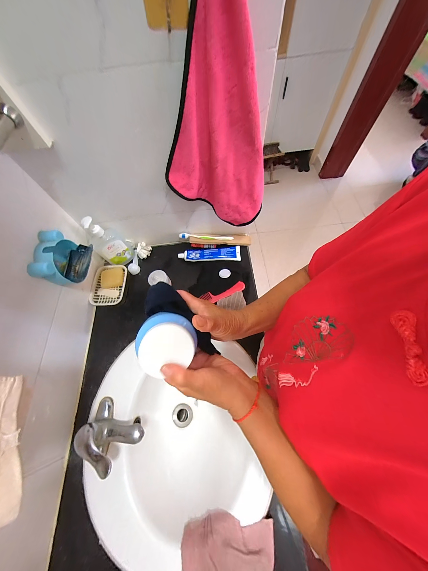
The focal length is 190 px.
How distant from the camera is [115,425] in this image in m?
0.436

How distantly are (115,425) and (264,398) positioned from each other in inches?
14.96

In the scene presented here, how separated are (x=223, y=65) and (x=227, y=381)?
1.490 feet

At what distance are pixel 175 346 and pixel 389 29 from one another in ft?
6.597

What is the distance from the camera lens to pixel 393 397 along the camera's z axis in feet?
0.491

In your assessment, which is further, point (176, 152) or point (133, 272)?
point (133, 272)

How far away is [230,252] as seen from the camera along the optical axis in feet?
2.107

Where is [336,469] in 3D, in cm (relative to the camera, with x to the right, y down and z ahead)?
(11.7, 17.6, 18.3)

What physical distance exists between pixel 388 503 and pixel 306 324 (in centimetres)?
16.1

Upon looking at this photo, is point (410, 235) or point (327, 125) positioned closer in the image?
point (410, 235)

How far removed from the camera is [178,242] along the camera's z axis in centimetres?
69.2

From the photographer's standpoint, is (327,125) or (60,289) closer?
(60,289)

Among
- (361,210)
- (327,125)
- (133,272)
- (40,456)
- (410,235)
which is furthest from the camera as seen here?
(361,210)

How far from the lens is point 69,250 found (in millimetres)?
509

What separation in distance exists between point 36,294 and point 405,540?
70.0cm

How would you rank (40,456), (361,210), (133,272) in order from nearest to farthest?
1. (40,456)
2. (133,272)
3. (361,210)

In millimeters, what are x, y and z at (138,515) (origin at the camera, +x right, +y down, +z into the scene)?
(-157, 479, 398)

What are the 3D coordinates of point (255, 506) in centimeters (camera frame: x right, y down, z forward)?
(8.7, 46.6, 40.2)

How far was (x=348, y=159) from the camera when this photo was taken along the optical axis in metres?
1.741

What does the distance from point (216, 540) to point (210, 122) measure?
793 millimetres

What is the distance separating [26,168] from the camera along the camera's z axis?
42.6cm

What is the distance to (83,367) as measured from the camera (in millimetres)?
535

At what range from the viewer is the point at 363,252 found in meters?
0.222
